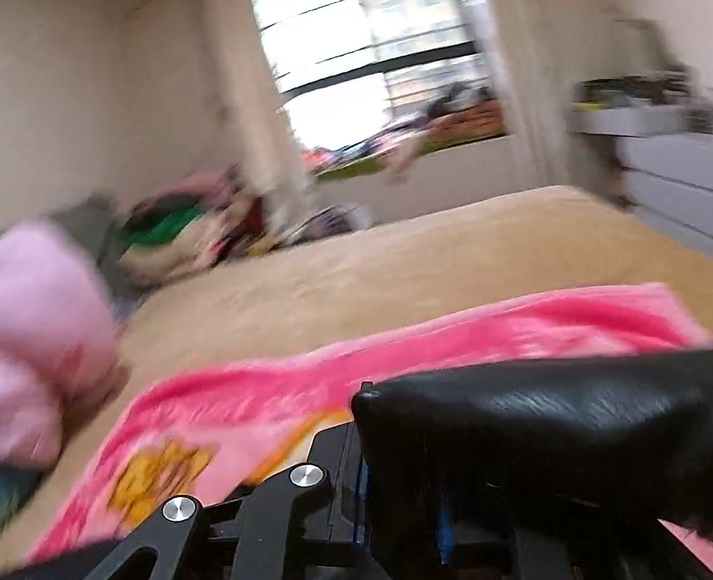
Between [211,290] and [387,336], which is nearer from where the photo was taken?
[387,336]

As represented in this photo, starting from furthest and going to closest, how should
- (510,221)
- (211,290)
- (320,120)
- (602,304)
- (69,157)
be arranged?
(320,120), (69,157), (211,290), (510,221), (602,304)

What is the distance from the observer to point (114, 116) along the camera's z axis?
233.9cm

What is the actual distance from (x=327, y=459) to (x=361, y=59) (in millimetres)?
3525

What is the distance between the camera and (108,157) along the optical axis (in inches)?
89.51

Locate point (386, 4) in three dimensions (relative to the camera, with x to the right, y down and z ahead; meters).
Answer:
(0.179, -2.359, 2.820)

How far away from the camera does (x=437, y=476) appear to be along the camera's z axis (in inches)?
2.82

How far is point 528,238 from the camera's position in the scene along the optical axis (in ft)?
3.336

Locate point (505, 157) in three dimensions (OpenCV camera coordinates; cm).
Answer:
(97.7, -88.9, 251.7)

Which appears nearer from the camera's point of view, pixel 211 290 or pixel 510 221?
pixel 510 221

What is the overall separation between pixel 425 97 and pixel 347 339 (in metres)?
2.867

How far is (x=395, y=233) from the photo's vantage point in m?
1.501

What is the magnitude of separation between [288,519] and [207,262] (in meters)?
2.072

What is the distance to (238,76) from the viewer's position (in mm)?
2393

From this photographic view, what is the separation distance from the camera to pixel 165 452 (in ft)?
1.932

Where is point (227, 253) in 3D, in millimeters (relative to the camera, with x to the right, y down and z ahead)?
(-683, -191, 2112)

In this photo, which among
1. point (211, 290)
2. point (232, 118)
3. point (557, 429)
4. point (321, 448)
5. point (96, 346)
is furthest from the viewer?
point (232, 118)

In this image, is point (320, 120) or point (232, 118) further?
point (320, 120)

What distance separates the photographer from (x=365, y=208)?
2792mm

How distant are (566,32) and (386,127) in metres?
1.471

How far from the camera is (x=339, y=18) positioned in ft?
9.581

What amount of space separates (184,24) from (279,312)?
266.9cm

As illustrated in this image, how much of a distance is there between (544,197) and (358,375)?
1089 millimetres
